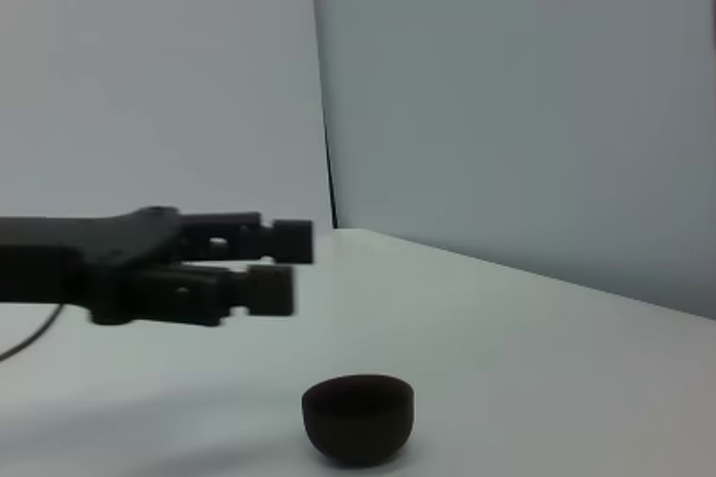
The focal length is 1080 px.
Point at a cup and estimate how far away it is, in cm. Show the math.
Location: (359, 418)
Edges: (304, 421), (413, 421)
Size in pixels = 413 - 304 = 109 px
Real size: about 4.8 cm
Depth = focal length * real size / size in pixels = 1080 * 4.8 / 109 = 47.6 cm
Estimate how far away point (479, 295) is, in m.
0.71
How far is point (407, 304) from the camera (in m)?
0.71
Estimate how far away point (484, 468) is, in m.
0.47
